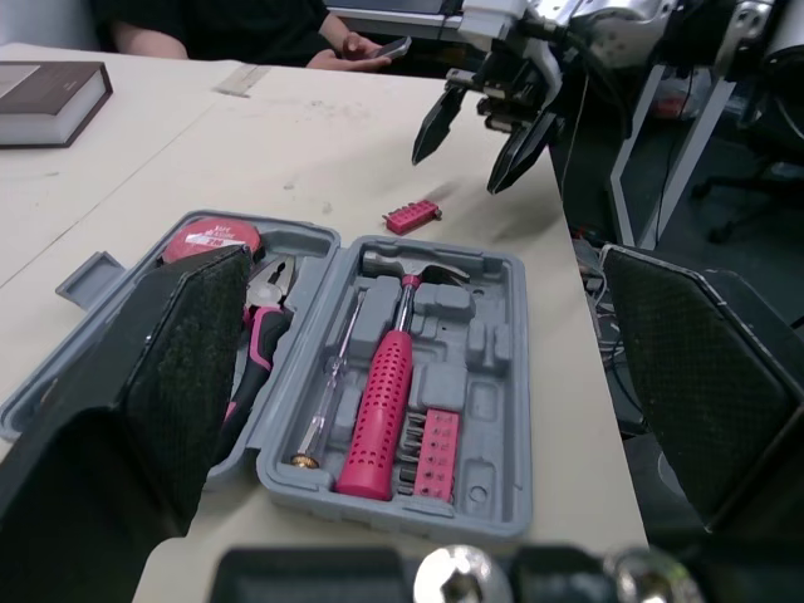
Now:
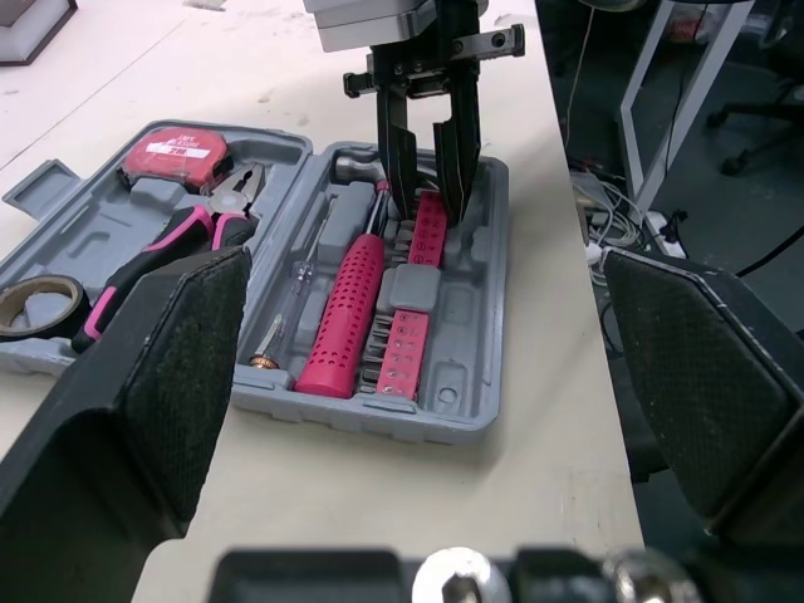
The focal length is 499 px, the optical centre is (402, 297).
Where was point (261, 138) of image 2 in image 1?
[292, 230]
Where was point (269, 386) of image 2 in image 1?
[313, 487]
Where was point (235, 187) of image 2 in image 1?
[270, 279]
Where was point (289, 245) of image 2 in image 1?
[324, 340]
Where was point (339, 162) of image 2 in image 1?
[366, 256]
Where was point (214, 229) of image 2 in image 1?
[252, 322]
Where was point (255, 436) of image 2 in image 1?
[294, 534]
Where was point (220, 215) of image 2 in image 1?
[257, 308]
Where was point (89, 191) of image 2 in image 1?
[132, 281]
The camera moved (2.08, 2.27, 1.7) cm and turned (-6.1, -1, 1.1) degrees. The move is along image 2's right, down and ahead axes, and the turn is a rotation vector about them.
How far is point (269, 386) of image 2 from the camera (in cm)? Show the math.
Match in image 1: (313, 487)
Lens distortion: small
Without the rotation = (313, 487) rotated by (6.1, 1, -1.1) degrees = (328, 429)
Shift in x = 328 - 269 = 59 px
Pixels from centre = 328 - 402 = -74 px
Depth = (focal length × move right - pixels from centre × move ahead) / shift = (499 × 2.08 - (-74) × 1.7) / 59 = (1037.92 - (-125.8)) / 59 = 1163.72 / 59 = 19.7 cm
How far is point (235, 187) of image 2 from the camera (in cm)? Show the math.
Match in image 1: (270, 279)
Lens distortion: small
Without the rotation = (270, 279) rotated by (6.1, 1, -1.1) degrees = (277, 228)
Shift in x = 277 - 235 = 42 px
Pixels from centre = 277 - 402 = -125 px
Depth = (focal length × move right - pixels from centre × move ahead) / shift = (499 × 2.08 - (-125) × 1.7) / 42 = (1037.92 - (-212.5)) / 42 = 1250.42 / 42 = 29.8 cm
